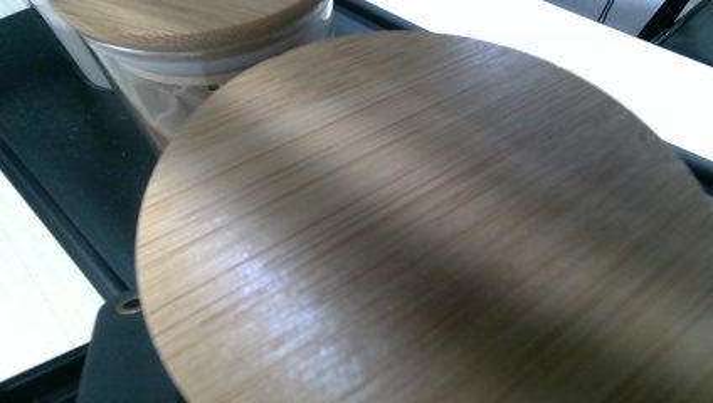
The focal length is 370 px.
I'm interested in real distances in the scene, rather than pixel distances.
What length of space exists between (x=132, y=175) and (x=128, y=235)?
0.030 m

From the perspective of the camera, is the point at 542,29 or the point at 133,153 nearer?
the point at 133,153

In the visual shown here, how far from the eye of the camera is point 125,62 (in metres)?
0.080

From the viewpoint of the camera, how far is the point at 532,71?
5.5 cm

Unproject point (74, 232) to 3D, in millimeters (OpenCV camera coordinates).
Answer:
(-107, 12, 138)

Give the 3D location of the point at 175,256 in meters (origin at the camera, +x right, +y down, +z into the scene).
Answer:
(-0.019, 0.006, 0.038)

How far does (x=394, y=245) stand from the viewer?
0.038 meters

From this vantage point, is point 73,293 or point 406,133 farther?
point 73,293

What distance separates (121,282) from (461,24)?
0.242 m

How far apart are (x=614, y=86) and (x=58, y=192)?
291mm

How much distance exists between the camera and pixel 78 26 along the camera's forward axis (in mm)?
75

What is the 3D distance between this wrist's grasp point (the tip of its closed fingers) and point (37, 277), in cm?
13.8

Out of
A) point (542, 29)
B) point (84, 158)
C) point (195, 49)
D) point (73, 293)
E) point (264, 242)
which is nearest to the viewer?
point (264, 242)

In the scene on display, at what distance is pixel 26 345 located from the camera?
12.9cm

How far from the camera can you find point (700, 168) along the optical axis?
16.1cm

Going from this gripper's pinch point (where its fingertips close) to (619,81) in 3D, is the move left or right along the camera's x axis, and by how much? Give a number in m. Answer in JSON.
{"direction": "right", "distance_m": 0.149}

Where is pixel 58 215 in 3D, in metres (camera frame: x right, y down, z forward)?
(-0.116, 0.006, 0.141)

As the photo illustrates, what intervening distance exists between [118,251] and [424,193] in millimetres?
136

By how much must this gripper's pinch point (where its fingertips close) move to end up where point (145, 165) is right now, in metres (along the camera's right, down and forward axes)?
(-0.100, -0.022, 0.046)

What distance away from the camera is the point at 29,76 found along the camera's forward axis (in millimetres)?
188

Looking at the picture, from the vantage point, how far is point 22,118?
0.172 m

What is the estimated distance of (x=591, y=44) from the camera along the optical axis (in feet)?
0.775

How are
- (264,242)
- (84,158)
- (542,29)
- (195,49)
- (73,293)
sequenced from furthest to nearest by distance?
(542,29) → (84,158) → (73,293) → (195,49) → (264,242)

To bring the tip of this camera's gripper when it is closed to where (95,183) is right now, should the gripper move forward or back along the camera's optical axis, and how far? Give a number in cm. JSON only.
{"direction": "forward", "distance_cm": 4.0}

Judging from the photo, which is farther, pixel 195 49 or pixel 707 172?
pixel 707 172

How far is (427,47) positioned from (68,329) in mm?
155

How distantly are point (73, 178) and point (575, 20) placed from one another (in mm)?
311
